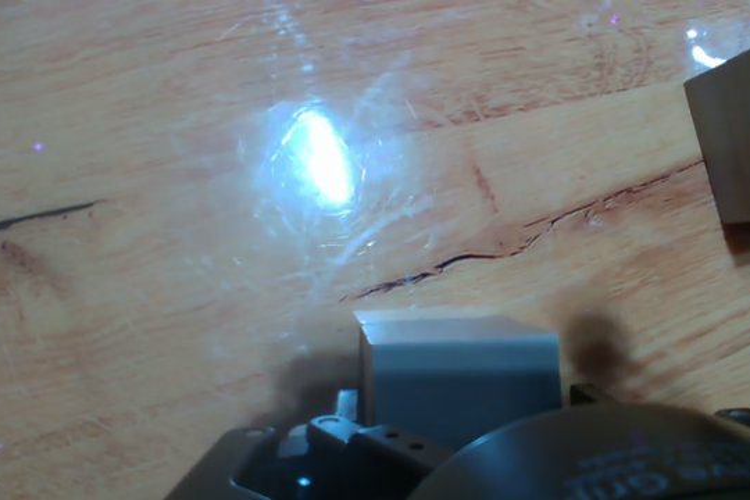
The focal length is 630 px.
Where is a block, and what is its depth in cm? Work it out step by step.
Position in the image: (742, 92)
Edges: (738, 56), (738, 221)
Apparent span = 221 − 56 = 165 px
Actual span ≈ 6.3 cm
Depth = focal length × actual span ÷ apparent span = 630 × 6.3 ÷ 165 = 24.1 cm
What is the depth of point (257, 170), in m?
0.247
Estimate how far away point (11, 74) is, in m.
0.242
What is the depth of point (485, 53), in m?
0.254
